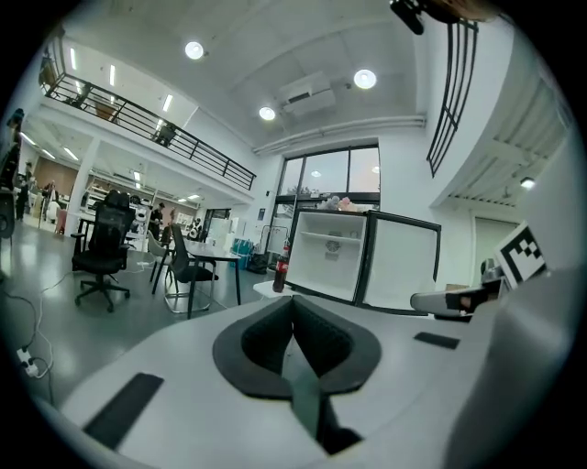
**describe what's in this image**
A fisheye view of a bright two-level workspace with a black gripper over a white surface in front, an open white cabinet-like box with dark edges behind it, and office chairs and desks to the left.

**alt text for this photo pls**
Wide-angle gripper camera view of an open-plan workspace with a railed upper level.

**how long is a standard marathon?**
A standard marathon is 42.195 km, or about 26.2 miles.

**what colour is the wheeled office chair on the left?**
Black

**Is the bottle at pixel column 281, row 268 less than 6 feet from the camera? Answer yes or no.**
yes

